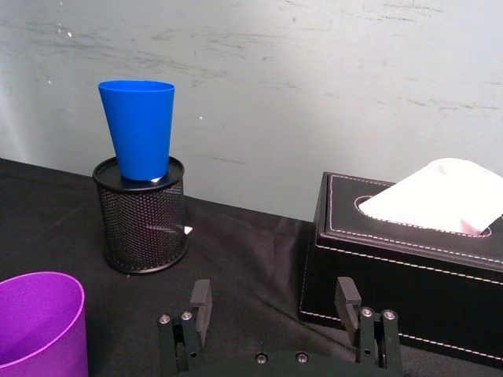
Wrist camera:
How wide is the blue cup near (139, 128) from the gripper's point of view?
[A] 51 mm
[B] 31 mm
A
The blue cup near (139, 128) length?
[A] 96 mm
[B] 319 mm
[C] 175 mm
A
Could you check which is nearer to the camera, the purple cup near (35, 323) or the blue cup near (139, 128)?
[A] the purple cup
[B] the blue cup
A
